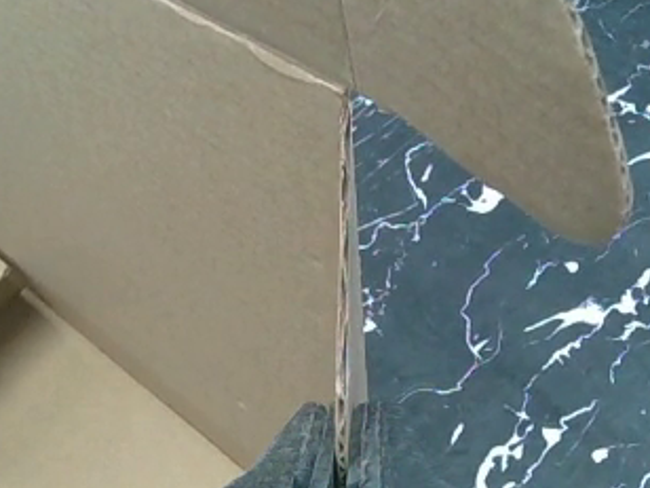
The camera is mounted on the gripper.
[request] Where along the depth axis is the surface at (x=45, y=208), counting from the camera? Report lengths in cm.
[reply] Around 28.2 centimeters
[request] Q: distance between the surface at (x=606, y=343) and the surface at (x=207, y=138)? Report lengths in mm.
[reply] Around 237 millimeters
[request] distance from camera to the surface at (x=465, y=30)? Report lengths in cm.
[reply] Around 10.6 centimeters
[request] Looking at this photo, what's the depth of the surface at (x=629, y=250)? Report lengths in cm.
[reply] Around 37.2 centimeters
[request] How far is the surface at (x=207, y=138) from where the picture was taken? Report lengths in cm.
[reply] Around 17.4 centimeters
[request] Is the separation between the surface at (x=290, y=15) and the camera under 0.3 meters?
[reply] Yes
